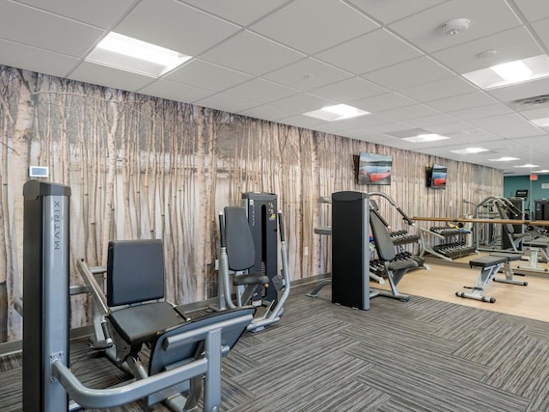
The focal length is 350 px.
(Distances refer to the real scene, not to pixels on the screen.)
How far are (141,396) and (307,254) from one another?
4479mm

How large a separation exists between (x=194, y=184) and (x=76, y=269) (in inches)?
62.2

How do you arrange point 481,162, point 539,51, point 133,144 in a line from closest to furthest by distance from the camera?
1. point 539,51
2. point 133,144
3. point 481,162

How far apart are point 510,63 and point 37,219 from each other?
12.8ft

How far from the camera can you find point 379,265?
6.05 metres

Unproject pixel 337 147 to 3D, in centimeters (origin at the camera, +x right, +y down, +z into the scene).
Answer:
(115, -108, 632)

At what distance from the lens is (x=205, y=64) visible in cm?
312

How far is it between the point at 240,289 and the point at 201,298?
660 mm

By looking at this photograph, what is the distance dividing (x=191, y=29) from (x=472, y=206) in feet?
34.0

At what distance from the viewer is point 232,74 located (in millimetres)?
3378

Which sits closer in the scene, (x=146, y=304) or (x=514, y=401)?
(x=514, y=401)

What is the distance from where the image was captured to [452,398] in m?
2.34

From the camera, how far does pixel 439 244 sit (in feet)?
27.5

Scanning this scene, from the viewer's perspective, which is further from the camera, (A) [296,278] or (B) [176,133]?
(A) [296,278]

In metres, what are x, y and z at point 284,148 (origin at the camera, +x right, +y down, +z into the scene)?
(0.15, -0.91, 5.45)

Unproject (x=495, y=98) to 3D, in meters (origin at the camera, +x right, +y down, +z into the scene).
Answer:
(2.63, -1.28, 4.09)

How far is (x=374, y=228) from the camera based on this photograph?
4.55m

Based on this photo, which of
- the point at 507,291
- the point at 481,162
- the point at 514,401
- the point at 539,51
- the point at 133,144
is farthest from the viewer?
the point at 481,162

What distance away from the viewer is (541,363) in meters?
2.83

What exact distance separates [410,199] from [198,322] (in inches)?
290

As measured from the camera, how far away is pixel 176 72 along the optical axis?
3.30 m

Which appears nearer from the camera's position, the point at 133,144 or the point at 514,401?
the point at 514,401

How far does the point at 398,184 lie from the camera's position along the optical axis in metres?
7.63
